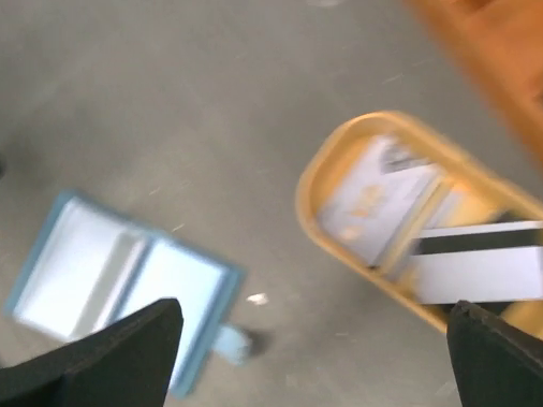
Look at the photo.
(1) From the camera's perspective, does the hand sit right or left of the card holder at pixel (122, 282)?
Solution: Right.
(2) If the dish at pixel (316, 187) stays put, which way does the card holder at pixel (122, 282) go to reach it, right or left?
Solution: Right.
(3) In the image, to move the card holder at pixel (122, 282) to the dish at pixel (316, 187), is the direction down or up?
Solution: Up.
